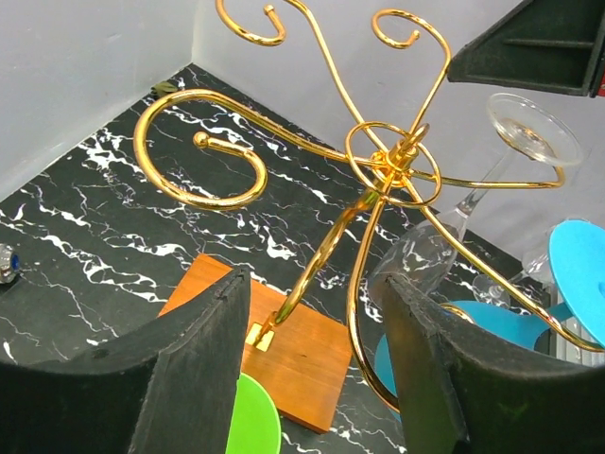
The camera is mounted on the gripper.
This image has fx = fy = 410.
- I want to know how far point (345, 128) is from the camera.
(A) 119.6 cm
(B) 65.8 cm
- B
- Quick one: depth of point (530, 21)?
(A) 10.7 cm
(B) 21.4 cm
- B
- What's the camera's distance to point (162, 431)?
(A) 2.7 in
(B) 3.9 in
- A
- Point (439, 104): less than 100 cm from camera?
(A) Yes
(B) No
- A
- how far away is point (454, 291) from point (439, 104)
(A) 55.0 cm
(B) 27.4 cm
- B
